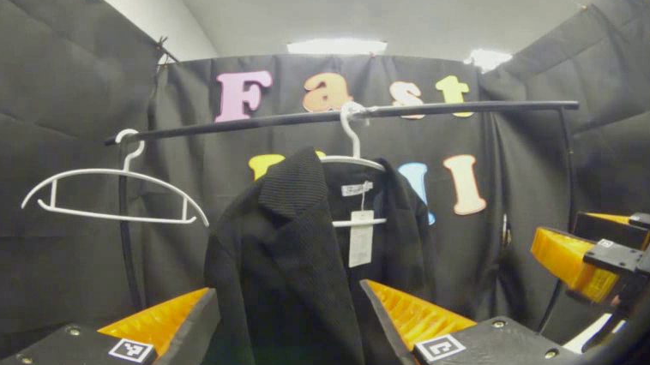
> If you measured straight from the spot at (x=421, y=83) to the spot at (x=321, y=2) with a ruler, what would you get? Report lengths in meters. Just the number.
1.68
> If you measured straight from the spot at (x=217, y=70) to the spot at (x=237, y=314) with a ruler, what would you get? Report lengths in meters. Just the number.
1.39
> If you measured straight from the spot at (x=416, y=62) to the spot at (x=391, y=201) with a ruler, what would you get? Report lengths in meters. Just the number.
1.20
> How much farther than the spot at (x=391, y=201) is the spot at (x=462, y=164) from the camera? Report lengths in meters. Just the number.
0.72
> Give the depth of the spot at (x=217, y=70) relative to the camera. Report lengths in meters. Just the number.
1.26
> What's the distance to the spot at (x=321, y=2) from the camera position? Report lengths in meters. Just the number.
2.09
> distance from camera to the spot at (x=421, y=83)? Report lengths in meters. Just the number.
1.24
